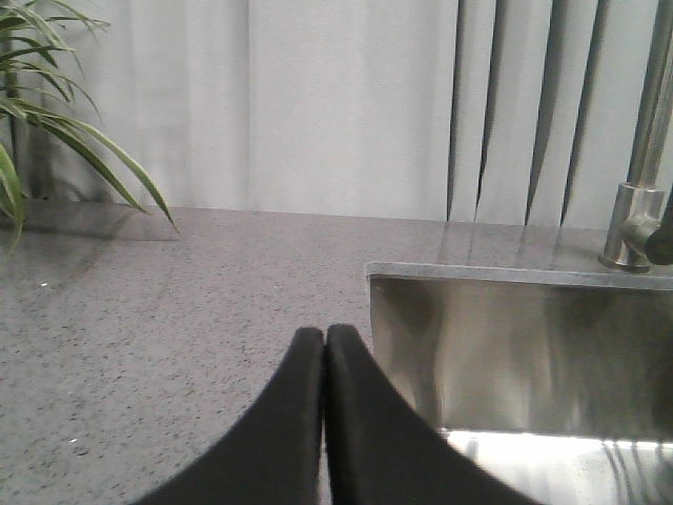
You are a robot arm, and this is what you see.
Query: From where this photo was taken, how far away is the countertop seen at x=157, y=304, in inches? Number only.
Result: 16.9
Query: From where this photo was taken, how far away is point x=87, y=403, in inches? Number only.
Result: 11.9
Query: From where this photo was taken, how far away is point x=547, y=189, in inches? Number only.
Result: 27.1
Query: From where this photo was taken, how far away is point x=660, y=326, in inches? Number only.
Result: 22.0
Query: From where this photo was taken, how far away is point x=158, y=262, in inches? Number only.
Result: 20.5
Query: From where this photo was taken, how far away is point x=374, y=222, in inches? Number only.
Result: 27.0
